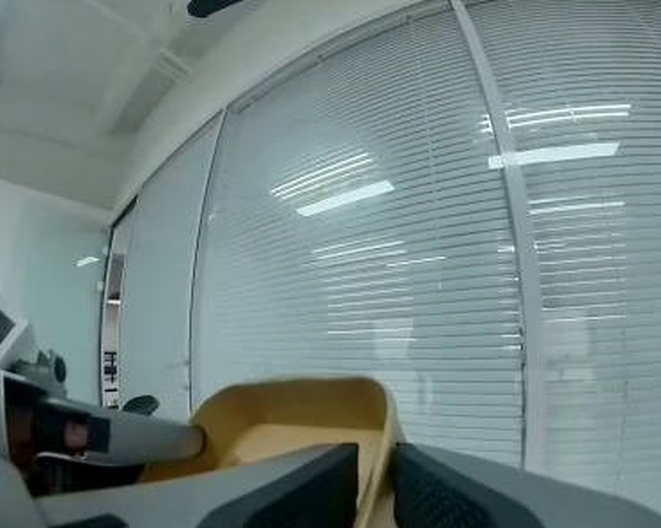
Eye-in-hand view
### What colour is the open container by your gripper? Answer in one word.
Yellow

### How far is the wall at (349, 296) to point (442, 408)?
roughly 12.4 in

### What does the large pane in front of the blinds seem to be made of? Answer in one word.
Glass

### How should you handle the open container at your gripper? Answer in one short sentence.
Grip its rim firmly and keep it level so that anything inside doesn't spill.

